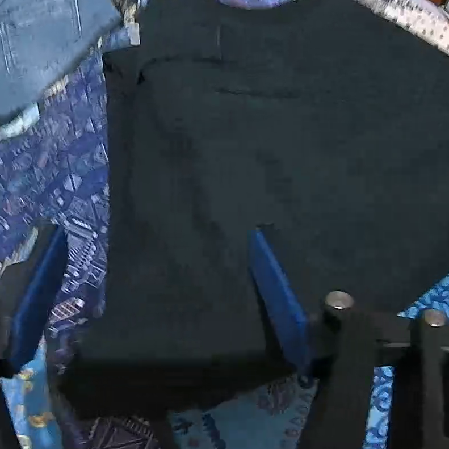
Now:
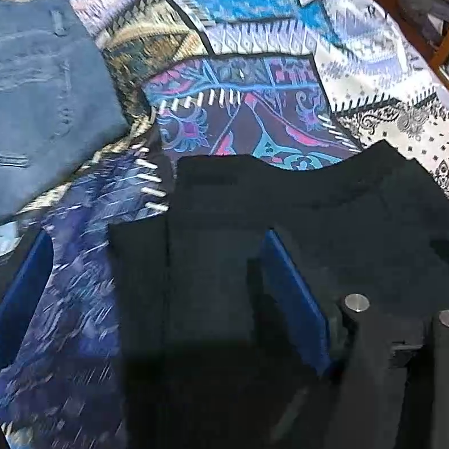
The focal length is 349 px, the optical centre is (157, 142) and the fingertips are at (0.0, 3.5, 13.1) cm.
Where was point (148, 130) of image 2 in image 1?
[135, 11]
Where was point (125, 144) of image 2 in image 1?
[120, 27]
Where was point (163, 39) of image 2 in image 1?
out of view
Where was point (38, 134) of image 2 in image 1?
[55, 46]
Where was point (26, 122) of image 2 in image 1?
[45, 41]
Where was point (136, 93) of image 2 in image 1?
out of view
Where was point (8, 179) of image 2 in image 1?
[32, 79]
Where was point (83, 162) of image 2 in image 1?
[89, 48]
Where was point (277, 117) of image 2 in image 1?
[242, 2]
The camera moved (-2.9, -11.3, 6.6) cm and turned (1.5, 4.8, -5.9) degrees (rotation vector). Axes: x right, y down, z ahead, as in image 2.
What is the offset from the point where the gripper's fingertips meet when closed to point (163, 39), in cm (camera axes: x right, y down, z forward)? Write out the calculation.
Match in image 1: out of view, so can't triangulate
Estimated depth ≈ 32.8 cm
Right of the camera ≈ 0.5 cm
Down from the camera ≈ -9.9 cm
Offset = (right, down, depth) − fingertips = (0.5, -9.9, 32.8) − (0.0, 3.5, 13.1) = (0.5, -13.4, 19.7) cm
Between the fingers? no
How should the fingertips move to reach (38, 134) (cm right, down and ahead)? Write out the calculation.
Match in image 1: (55, 46)
Lens distortion: too large to triangulate
Estimated depth ≈ 32.7 cm
Right of the camera ≈ -11.7 cm
Down from the camera ≈ -0.7 cm
Offset = (right, down, depth) − fingertips = (-11.7, -0.7, 32.7) − (0.0, 3.5, 13.1) = (-11.7, -4.2, 19.6) cm
Between the fingers? no
